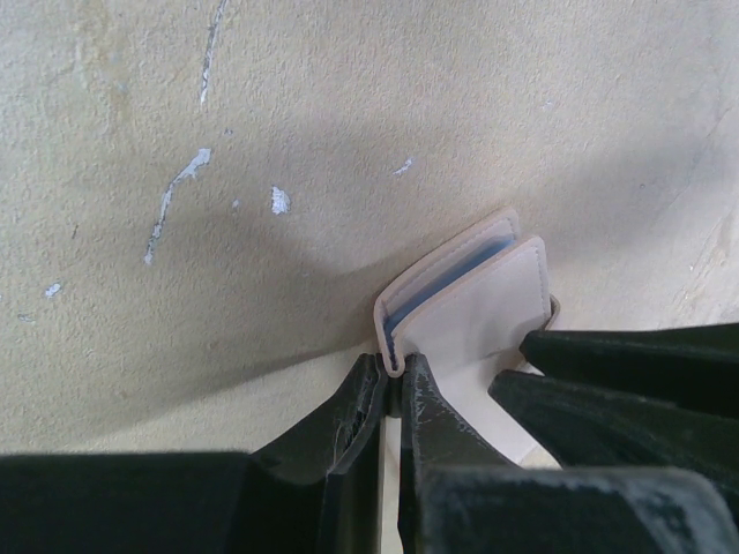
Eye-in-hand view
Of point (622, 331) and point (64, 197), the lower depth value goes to point (64, 197).
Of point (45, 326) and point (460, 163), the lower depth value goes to point (45, 326).
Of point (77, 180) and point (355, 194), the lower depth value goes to point (77, 180).
